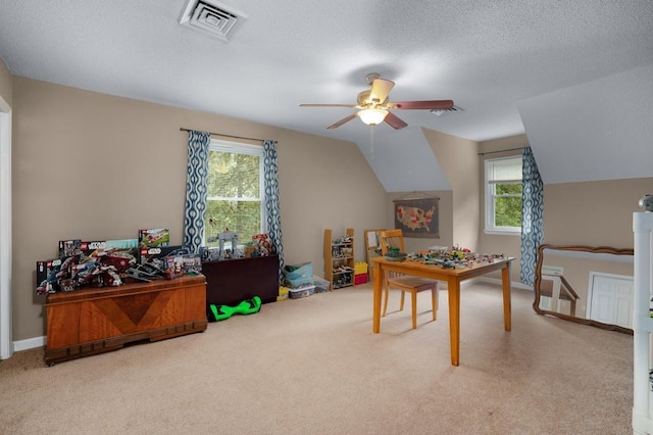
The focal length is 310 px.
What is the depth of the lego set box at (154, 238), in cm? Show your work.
Edge pixels: (138, 239), (169, 237)
Actual size: about 34.9 cm
Size in the image = sqrt((169 - 138)^2 + (239 - 237)^2) = 31 px
Depth = focal length * actual size / size in the image = 310 * 34.9 / 31 = 349.0 cm
